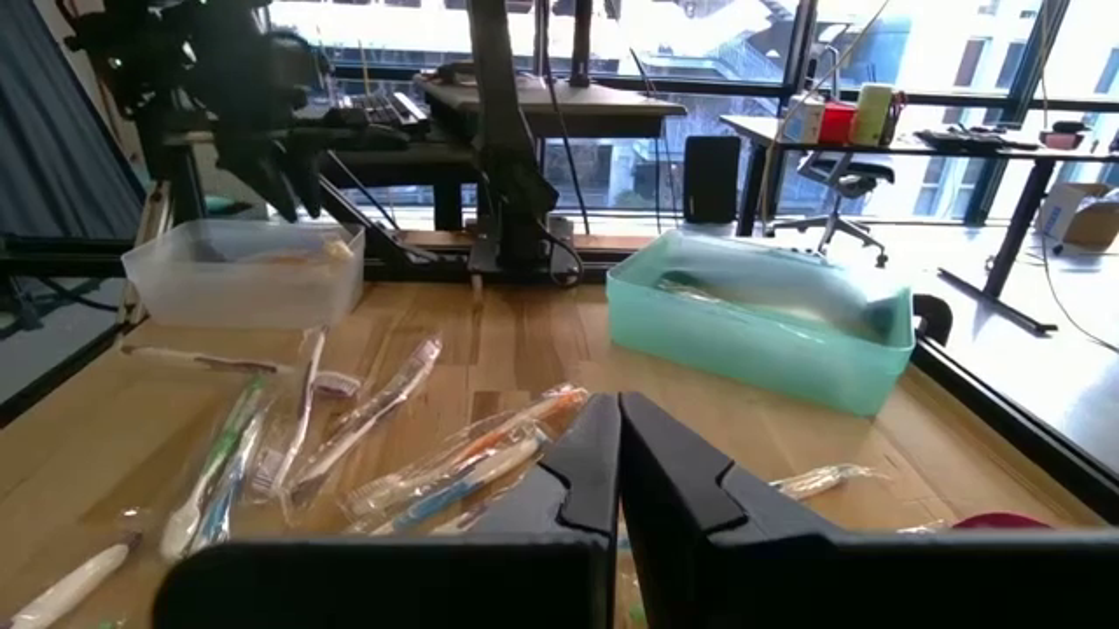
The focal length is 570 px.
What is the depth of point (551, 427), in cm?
41.2
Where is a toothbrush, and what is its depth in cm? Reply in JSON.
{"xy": [180, 530], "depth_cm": 29.8}
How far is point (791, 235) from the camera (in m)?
3.469
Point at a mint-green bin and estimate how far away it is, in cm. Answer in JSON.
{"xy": [817, 303], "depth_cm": 61.3}
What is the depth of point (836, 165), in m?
3.140
